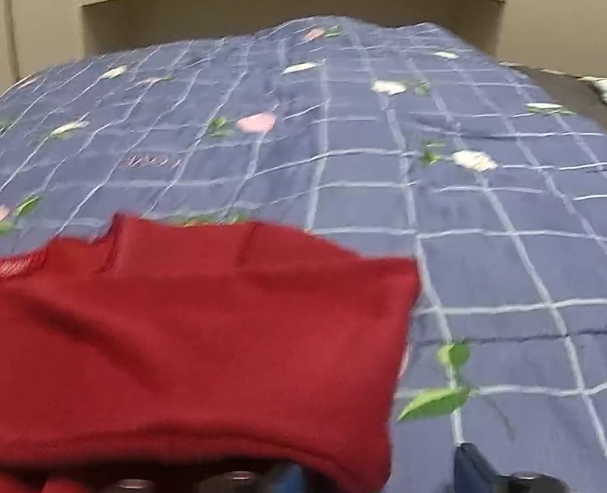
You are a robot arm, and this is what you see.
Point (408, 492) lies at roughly 15.9 cm from the camera.
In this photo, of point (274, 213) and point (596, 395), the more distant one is point (274, 213).
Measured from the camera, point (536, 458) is 16.7 cm away.
